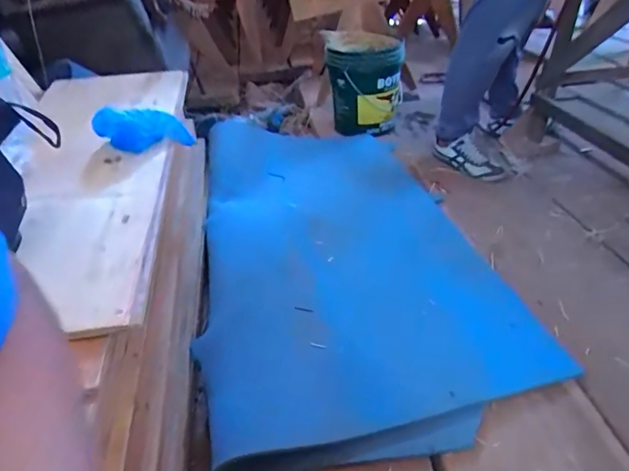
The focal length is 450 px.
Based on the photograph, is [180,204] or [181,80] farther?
[181,80]

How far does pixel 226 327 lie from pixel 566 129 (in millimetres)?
1461

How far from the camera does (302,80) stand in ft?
8.43

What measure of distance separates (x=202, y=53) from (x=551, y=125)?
1.70 metres

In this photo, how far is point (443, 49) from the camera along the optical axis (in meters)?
2.31

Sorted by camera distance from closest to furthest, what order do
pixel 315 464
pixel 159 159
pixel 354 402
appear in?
pixel 315 464 < pixel 159 159 < pixel 354 402

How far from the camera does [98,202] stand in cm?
84.8

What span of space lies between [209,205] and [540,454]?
3.350 feet

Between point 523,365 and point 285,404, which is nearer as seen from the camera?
point 523,365

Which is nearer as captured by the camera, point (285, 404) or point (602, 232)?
point (285, 404)

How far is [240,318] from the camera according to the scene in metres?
1.15

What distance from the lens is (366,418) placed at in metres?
1.07

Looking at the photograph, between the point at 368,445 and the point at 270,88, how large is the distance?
2.07 meters

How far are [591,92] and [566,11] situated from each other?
111.0 centimetres

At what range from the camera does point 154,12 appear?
1567mm

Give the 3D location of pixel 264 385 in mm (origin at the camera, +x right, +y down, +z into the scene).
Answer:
(-127, 376, 1132)

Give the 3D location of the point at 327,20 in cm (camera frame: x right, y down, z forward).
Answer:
(6.3, -108.5, 227.7)

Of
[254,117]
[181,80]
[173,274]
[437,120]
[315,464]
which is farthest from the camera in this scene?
[254,117]

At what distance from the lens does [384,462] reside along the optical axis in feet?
2.52

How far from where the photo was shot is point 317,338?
1.14 meters

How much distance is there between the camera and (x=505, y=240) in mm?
1292

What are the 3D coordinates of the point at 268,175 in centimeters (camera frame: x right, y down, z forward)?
(-15.8, -20.3, 152.8)

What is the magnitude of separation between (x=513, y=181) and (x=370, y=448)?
1.09 metres
